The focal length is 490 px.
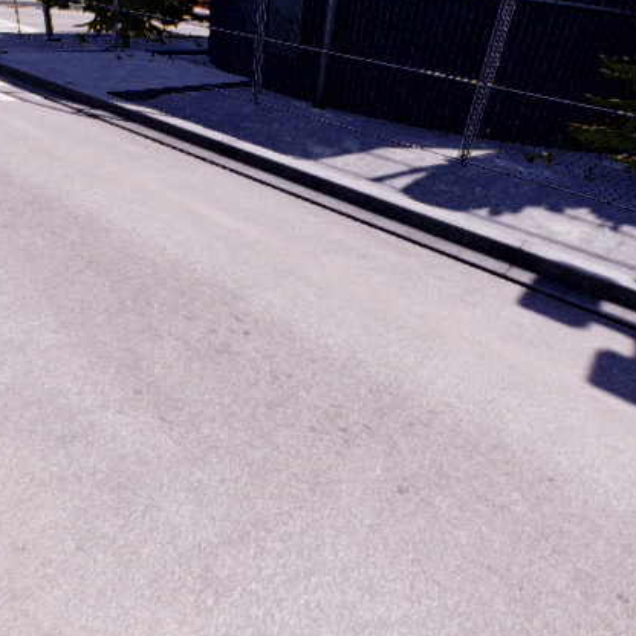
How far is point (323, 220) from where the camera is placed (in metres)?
6.62

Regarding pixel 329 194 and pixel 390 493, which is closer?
pixel 390 493

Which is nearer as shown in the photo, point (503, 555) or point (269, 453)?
point (503, 555)

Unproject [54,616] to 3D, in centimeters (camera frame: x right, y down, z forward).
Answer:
(-126, 140, 242)

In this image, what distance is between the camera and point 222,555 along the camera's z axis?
2772mm

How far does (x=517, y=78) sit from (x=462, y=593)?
36.6 feet

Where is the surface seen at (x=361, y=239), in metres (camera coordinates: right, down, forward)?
(0.56, -1.05, 6.30)

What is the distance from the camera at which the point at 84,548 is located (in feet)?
8.82

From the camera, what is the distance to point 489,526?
317cm

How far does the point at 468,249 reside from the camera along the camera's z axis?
631 cm

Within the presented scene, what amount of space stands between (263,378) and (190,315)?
1035 mm

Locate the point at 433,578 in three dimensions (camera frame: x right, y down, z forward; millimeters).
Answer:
(628, 1414, 2855)

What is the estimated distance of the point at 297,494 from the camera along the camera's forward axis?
3146 mm

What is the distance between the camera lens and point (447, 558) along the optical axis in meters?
2.96

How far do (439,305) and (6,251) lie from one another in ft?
14.9

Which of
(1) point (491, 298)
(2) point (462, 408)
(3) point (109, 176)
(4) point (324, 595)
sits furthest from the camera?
(3) point (109, 176)

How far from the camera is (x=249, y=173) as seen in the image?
759 cm

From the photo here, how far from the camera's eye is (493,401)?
4.12 meters

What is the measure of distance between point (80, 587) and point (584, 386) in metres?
4.09

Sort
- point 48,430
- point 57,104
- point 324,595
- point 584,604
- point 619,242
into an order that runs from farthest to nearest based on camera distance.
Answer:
point 57,104 → point 619,242 → point 48,430 → point 584,604 → point 324,595

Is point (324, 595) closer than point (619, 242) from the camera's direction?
Yes

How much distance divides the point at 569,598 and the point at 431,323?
2537mm

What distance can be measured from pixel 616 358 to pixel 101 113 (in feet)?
31.4
